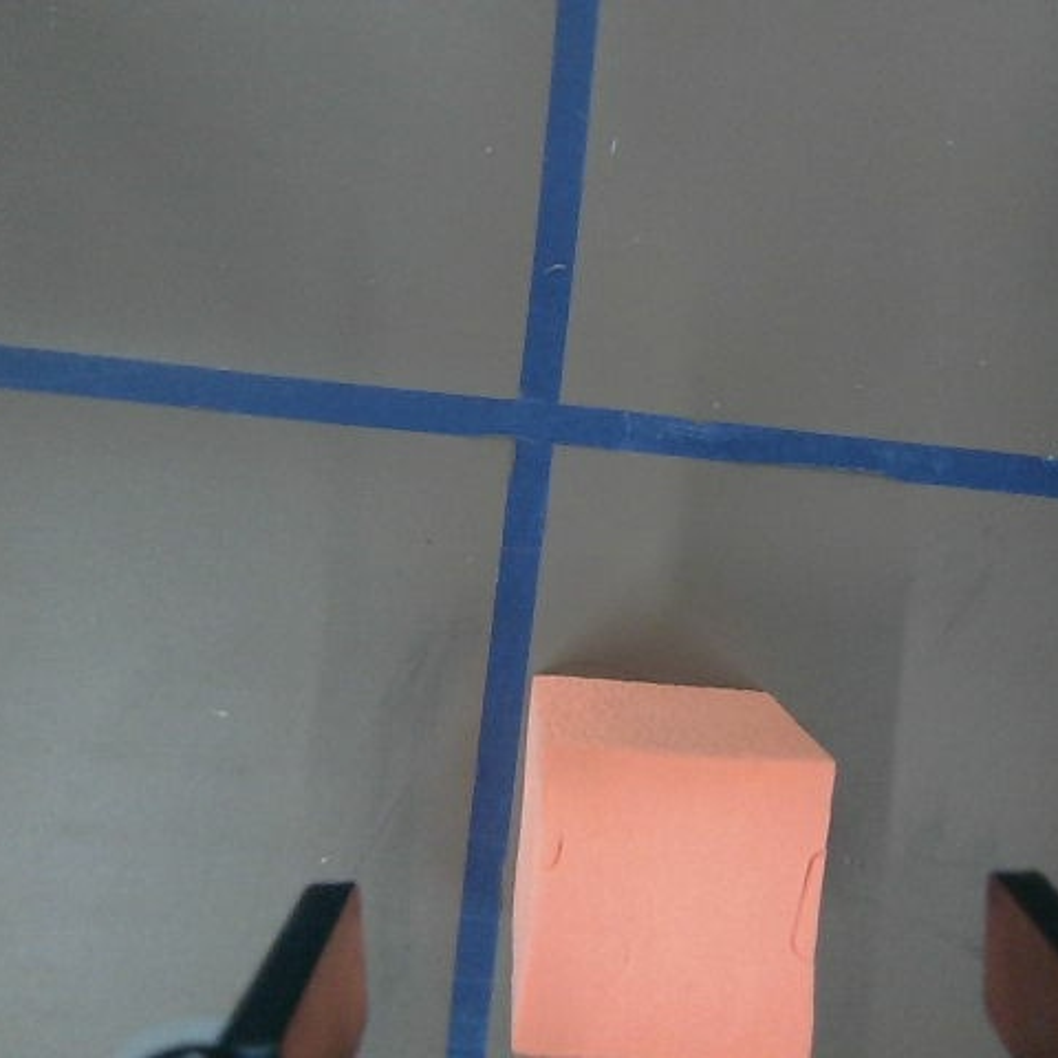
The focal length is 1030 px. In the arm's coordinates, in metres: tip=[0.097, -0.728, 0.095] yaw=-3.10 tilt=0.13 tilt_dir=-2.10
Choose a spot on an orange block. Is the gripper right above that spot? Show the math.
Orange block: at (677, 803)
Going straight down, the gripper lands at: (641, 830)
Offset right in the image: about 0.007 m
Offset up in the image: about 0.005 m
Image right, in the arm's axes = (cos(yaw), sin(yaw)) = (cos(-3.10), sin(-3.10)) = (-0.999, -0.042)
Image up, in the arm's axes = (-sin(yaw), cos(yaw)) = (0.042, -0.999)
Move = offset right * image right + offset up * image up = 0.007 * (-0.999, -0.042) + 0.005 * (0.042, -0.999) = (-0.007, -0.005) m
Target = tip + move = (0.097, -0.728) + (-0.007, -0.005) = (0.090, -0.733) m
Length of the move = sqrt((-0.007)^2 + (-0.005)^2) = 0.009 m
Lined up (within 0.02 m)? 0.009 < 0.02, so yes
